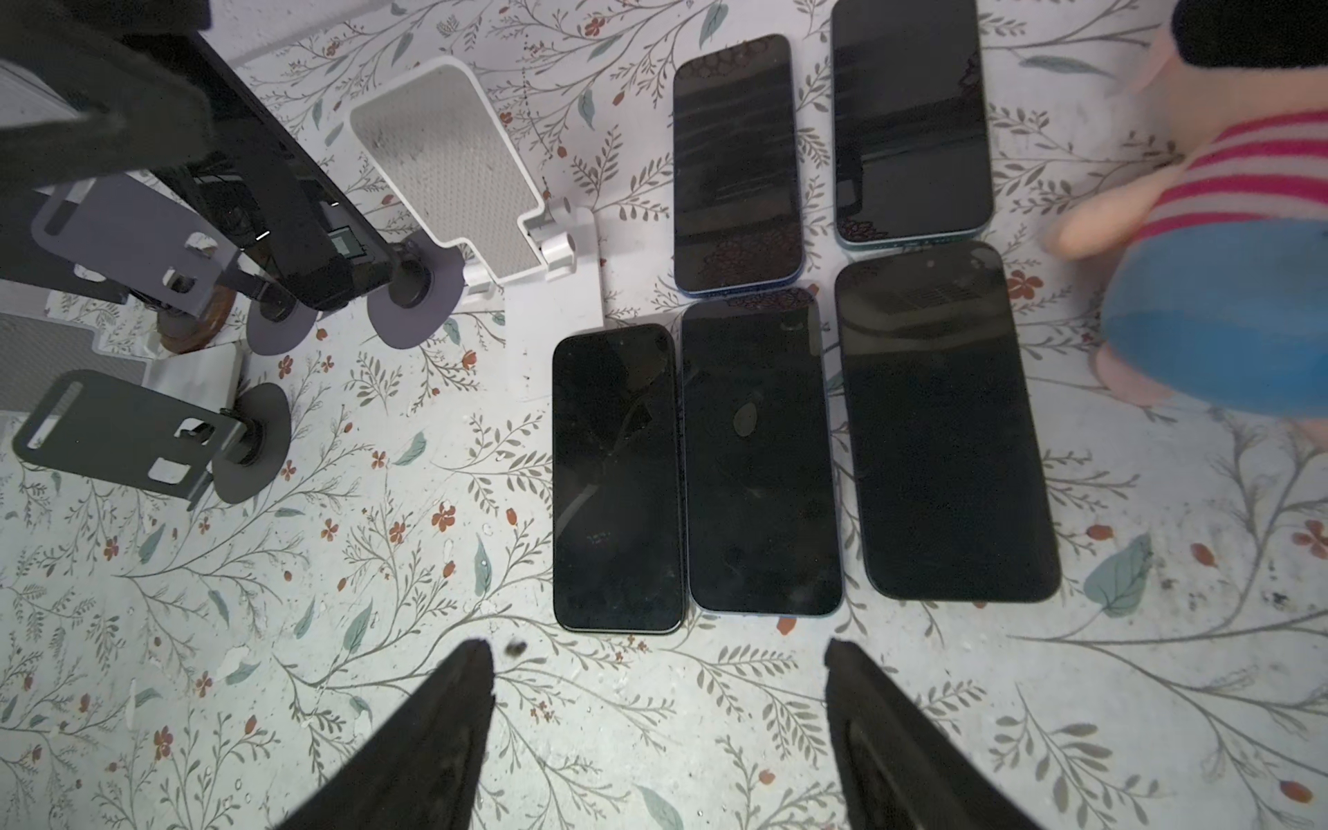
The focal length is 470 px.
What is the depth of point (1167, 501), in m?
0.181
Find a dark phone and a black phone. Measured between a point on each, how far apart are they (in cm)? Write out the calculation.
Dark phone: pixel (910, 111), depth ~ 24.0 cm
Black phone: pixel (763, 528), depth ~ 21.9 cm
Gap across the image ~ 21.3 cm
Depth gap = 24.0 - 21.9 = 2.1 cm
Straight-line distance = sqrt(gap across the image**2 + depth gap**2) = sqrt(21.3**2 + 2.1**2) = 21.4 cm
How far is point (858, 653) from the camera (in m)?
0.086
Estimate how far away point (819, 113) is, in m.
0.265
